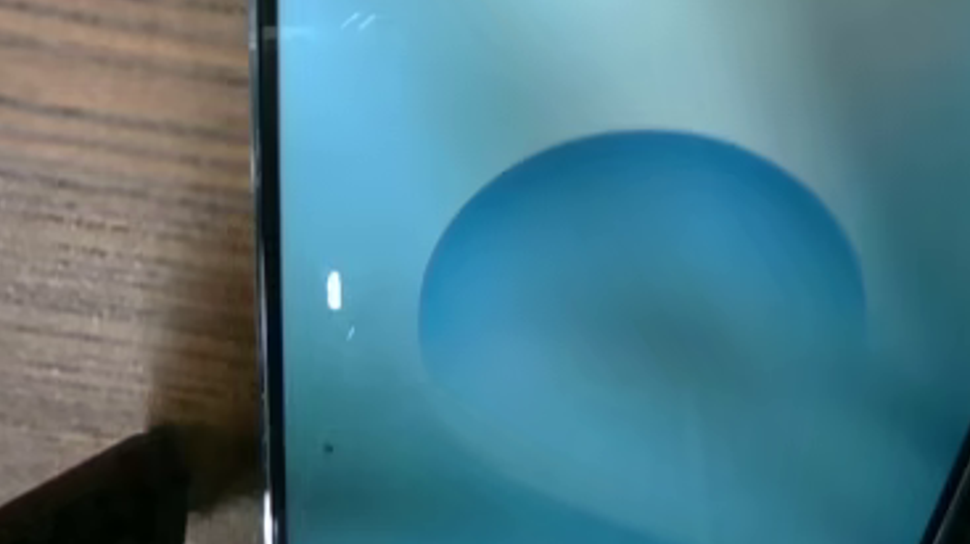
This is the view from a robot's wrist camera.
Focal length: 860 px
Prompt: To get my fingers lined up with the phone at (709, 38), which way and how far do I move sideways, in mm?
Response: Measured sideways from the fingers, the position of the phone is 12 millimetres to the right.

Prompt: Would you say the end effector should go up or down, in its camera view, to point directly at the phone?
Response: In the wrist camera image, pointing straight at the phone requires the gripper to move up.

